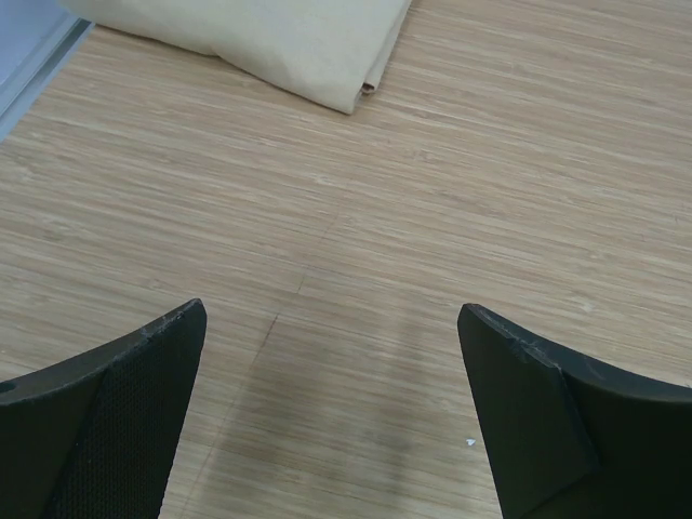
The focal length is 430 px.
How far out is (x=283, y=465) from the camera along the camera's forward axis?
0.581ft

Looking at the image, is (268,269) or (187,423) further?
(268,269)

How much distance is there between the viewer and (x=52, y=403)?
0.231ft

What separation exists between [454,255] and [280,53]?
0.526 ft

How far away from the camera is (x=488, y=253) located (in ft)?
0.76

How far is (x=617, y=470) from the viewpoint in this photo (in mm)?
69

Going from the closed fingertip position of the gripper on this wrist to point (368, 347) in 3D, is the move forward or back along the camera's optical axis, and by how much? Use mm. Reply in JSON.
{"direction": "forward", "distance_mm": 53}

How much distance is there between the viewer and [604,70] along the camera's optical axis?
1.007 ft

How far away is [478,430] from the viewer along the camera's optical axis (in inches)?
7.44

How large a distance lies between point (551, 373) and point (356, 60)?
23.1 cm

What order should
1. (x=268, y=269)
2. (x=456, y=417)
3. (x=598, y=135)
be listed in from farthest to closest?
(x=598, y=135)
(x=268, y=269)
(x=456, y=417)

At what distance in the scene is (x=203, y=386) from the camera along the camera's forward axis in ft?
0.62

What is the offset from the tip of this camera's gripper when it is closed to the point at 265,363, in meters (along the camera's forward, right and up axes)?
(0.046, -0.034, -0.029)

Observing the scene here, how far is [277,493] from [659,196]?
0.27 metres

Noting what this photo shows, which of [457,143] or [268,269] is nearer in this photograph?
[268,269]

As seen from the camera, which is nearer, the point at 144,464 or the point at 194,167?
the point at 144,464

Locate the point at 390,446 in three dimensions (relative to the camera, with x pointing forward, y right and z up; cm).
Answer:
(18.4, 1.9, -8.0)

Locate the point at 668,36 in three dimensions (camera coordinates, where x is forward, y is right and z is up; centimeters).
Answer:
(33.1, 25.3, 17.8)

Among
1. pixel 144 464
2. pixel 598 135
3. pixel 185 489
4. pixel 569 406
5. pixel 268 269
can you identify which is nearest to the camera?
pixel 569 406

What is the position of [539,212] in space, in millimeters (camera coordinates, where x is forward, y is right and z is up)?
(245, 111, 29)

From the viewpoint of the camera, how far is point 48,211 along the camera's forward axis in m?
0.22

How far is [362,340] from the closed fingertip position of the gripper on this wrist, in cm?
5.9

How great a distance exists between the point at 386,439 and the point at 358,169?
0.15 metres

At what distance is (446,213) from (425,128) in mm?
64

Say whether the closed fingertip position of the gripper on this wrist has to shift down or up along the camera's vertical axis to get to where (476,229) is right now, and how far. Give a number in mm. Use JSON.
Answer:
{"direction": "up", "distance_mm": 36}

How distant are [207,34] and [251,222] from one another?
0.424 ft

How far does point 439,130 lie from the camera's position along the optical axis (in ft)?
0.88
